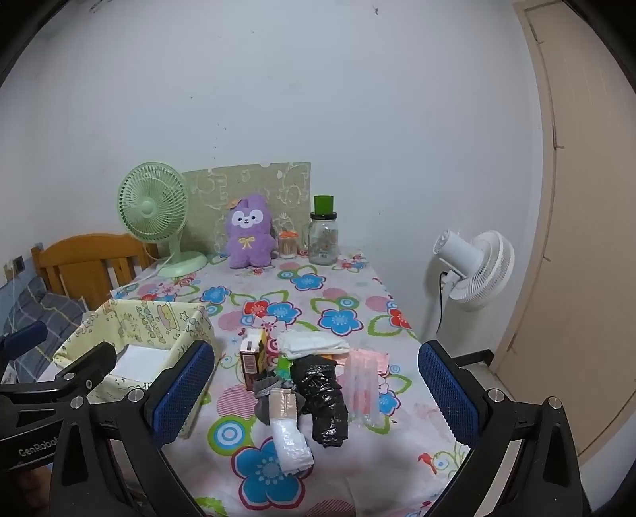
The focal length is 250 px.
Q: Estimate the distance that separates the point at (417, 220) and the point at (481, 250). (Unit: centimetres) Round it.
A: 25 centimetres
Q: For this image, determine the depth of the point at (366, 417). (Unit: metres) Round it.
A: Roughly 0.24 metres.
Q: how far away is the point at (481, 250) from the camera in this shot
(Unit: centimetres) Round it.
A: Close to 66 centimetres.
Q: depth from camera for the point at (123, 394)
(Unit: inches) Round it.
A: Depth: 7 inches.
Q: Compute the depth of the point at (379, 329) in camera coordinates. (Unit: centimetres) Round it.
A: Looks like 41 centimetres.
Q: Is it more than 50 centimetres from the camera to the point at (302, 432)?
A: No
